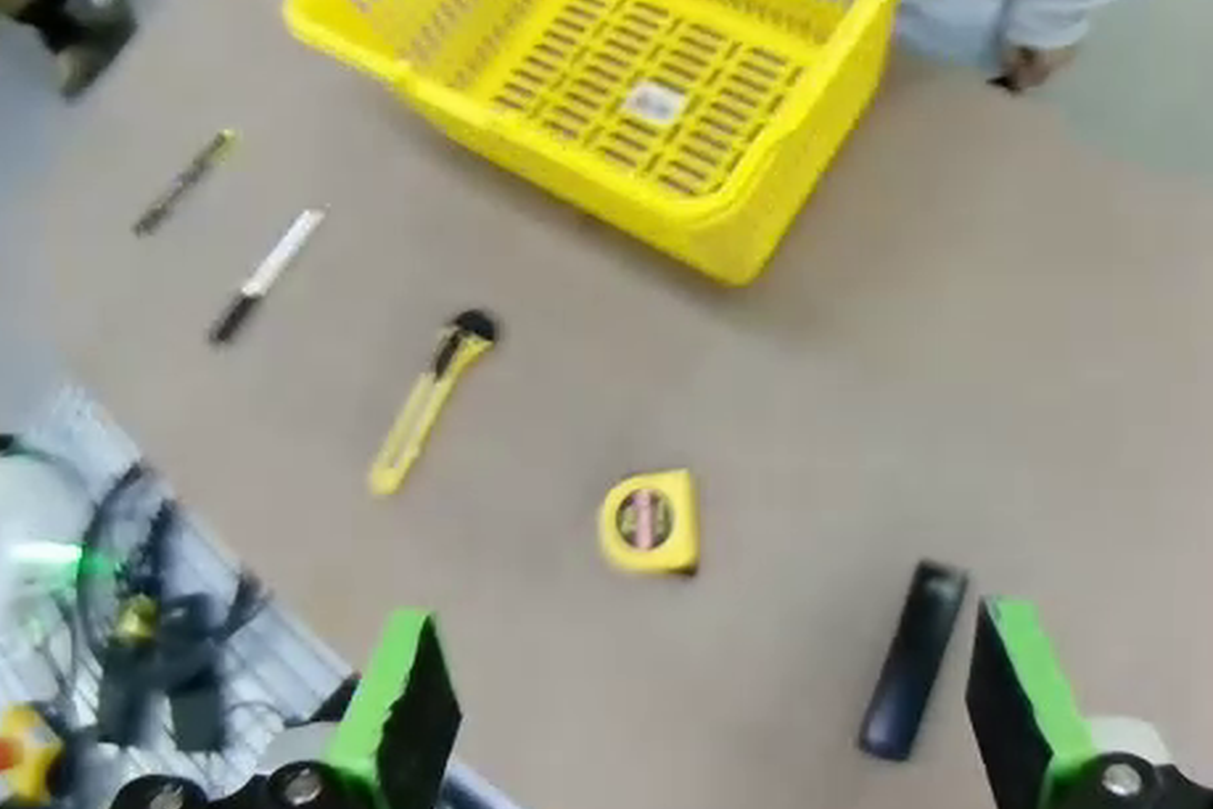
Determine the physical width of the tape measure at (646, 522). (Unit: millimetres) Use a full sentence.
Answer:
The tape measure at (646, 522) is approximately 60 mm in width.
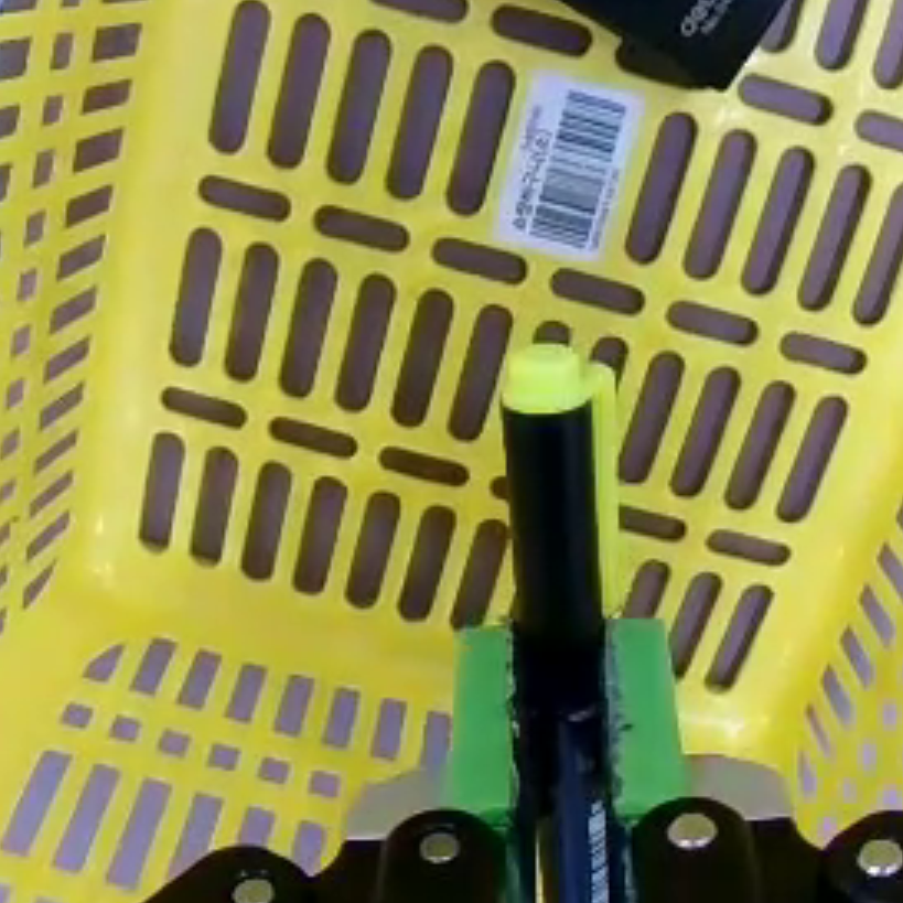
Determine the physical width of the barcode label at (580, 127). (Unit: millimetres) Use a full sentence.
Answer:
The barcode label at (580, 127) is approximately 24 mm in width.
